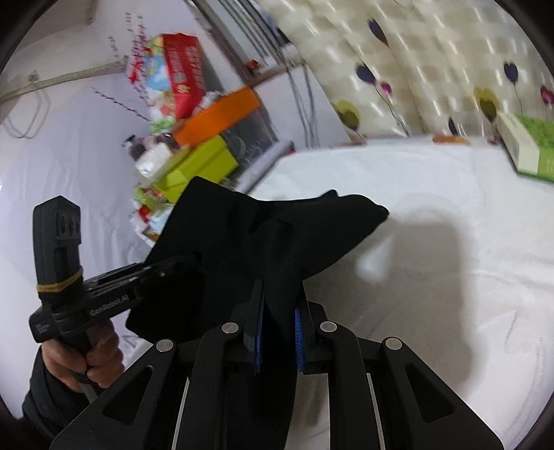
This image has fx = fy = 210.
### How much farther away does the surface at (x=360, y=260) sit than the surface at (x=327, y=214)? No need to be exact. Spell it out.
Two inches.

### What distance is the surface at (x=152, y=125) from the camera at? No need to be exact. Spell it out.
Twenty-one inches.

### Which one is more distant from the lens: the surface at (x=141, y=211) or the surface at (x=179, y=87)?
The surface at (x=141, y=211).

